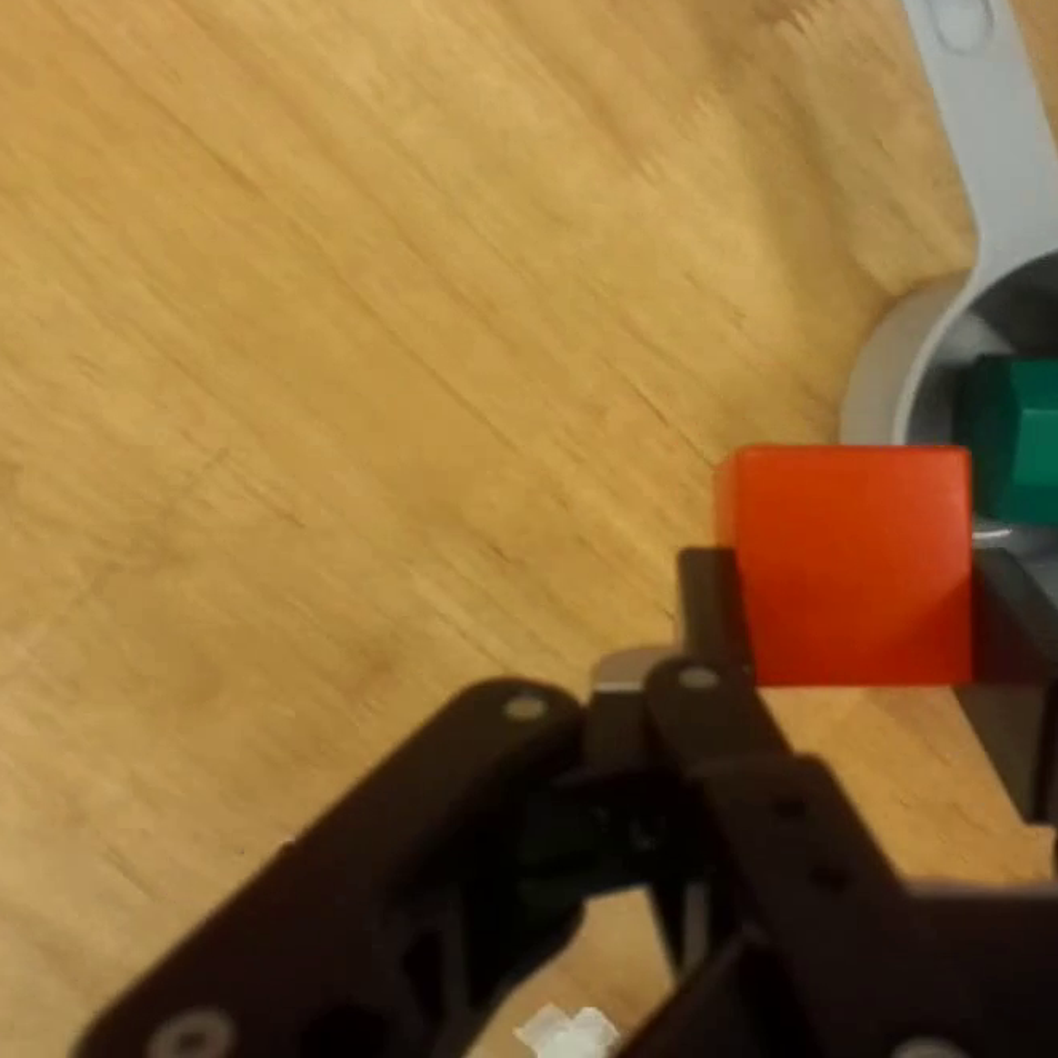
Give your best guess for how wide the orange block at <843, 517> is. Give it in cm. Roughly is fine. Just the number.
3

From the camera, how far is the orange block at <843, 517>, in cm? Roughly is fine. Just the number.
16

